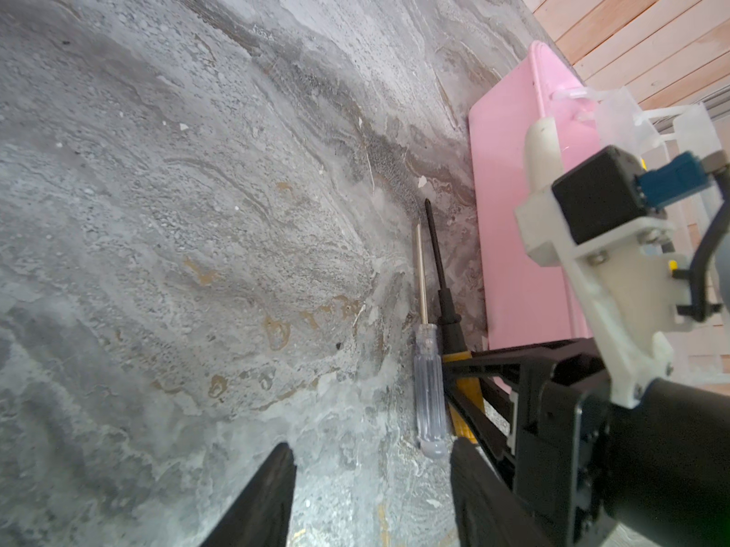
Would the pink case at (512, 189) be on the left or right hand side of a person looking over the camera's shoulder? right
If the pink case at (512, 189) must leave the photo by the nearest side, which way does it travel, right or left? right
Seen from the camera, to align the gripper with the yellow screwdriver at (445, 302), should I move the yellow screwdriver at (445, 302) left or right? left
